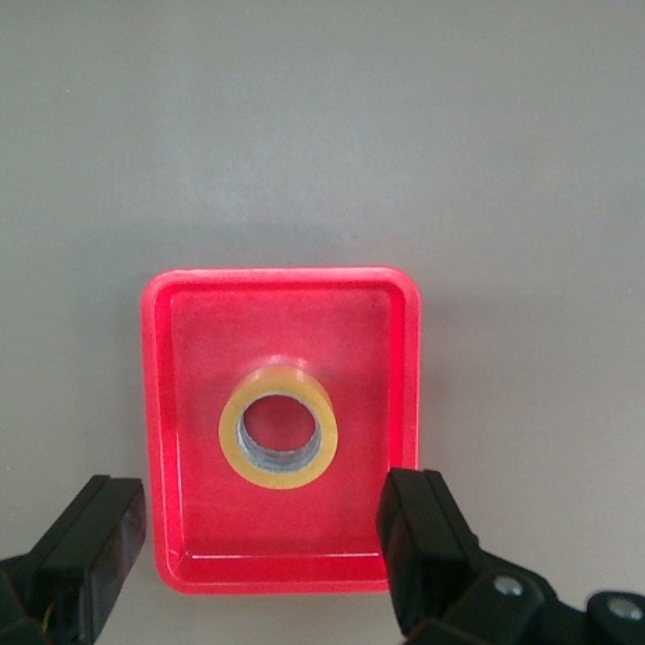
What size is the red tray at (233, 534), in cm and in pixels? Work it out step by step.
True span ≈ 32.9 cm
Opposite edges: (279, 269), (284, 590)
Span in pixels = √((284 - 279)² + (590 - 269)²) = 321 px
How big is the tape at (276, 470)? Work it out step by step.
True span ≈ 11.7 cm
Opposite edges: (278, 365), (278, 488)
Span in pixels = 488 - 365 = 123 px
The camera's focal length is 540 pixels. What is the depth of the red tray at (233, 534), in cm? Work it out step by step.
Distance = focal length · true span / span in pixels = 540 · 32.9 / 321 = 55.3 cm
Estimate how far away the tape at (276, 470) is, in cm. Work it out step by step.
Distance = focal length · true span / span in pixels = 540 · 11.7 / 123 = 51.4 cm
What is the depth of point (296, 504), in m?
0.57
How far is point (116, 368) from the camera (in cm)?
54.8
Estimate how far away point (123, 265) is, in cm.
53.4
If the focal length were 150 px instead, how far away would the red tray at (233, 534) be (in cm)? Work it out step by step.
Distance = focal length · true span / span in pixels = 150 · 32.9 / 321 = 15.4 cm
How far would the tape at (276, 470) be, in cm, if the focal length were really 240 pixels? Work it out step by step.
Distance = focal length · true span / span in pixels = 240 · 11.7 / 123 = 22.8 cm
